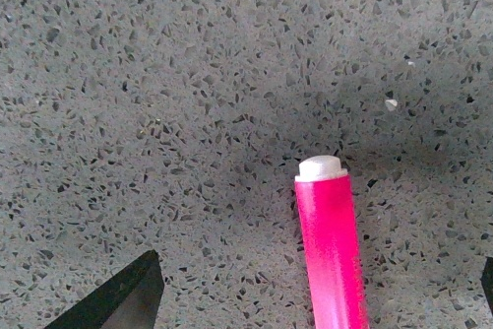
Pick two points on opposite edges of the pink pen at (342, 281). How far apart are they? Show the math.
Physical size ≈ 1.5 cm
Endpoints: (309, 287), (361, 279)
Size in pixels = √((361 − 309)² + (287 − 279)²) = 53 px
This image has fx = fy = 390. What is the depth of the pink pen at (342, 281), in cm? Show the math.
Depth = focal length × physical size / size in pixels = 390 × 1.5 / 53 = 11.0 cm
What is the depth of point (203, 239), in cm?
12.2
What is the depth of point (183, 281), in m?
0.123
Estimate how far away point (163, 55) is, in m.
0.119
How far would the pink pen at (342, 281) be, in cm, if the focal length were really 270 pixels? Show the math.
Depth = focal length × physical size / size in pixels = 270 × 1.5 / 53 = 7.6 cm
